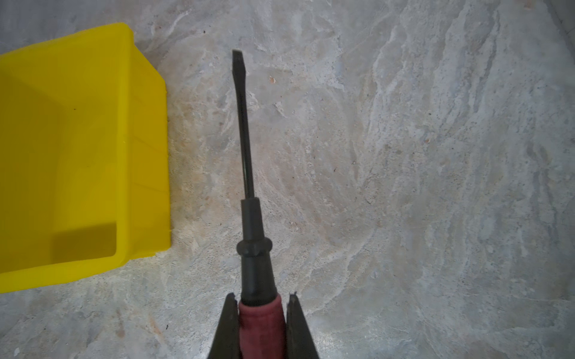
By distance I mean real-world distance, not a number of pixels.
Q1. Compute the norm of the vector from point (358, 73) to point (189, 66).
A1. I get 9.0 inches.

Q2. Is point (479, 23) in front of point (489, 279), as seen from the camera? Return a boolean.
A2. false

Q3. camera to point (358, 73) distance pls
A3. Depth: 9.8 inches.

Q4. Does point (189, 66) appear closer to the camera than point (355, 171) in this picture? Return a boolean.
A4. false

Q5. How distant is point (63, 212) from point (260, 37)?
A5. About 13.5 inches.

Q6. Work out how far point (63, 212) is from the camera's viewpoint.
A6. The camera is 10.4 inches from point (63, 212).

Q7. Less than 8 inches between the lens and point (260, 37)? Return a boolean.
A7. false

